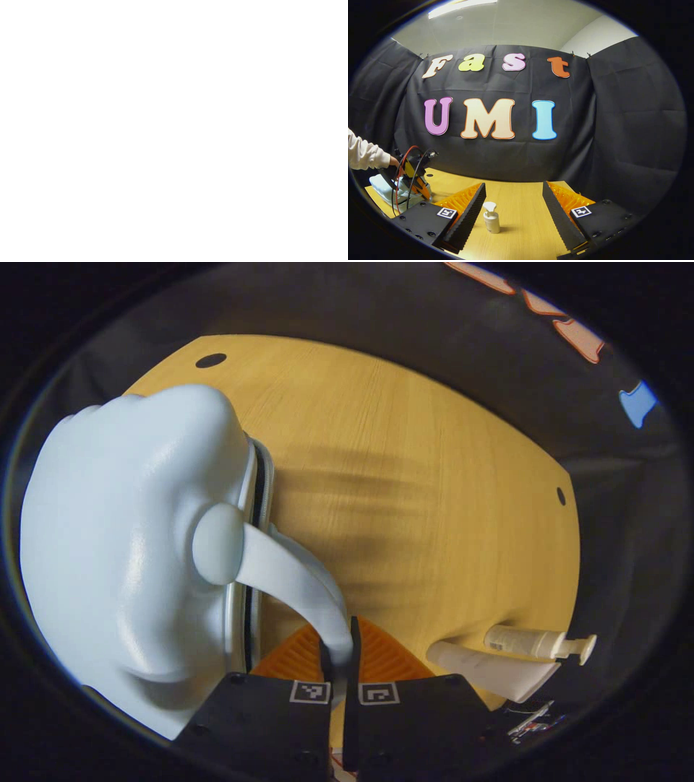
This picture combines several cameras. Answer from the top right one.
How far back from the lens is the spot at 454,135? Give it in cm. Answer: Around 77.3 centimetres.
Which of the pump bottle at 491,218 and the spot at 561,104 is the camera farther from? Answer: That's the spot at 561,104.
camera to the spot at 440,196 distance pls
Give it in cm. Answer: About 43.6 centimetres.
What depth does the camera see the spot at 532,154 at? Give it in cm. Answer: Somewhere near 81.0 centimetres.
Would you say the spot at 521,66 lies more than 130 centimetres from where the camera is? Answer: no
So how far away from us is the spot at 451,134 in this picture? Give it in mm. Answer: The spot at 451,134 sits about 770 millimetres away.
